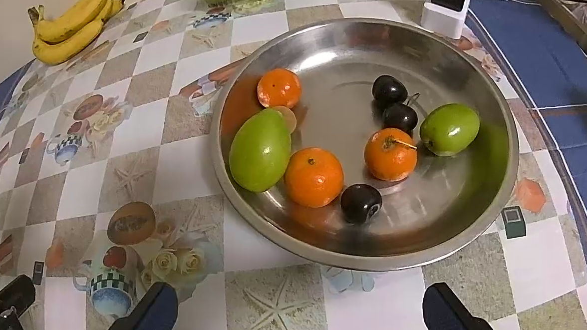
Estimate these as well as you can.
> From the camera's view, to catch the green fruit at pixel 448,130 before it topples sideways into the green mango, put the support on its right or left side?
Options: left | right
left
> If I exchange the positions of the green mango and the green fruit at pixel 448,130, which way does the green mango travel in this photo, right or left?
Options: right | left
right
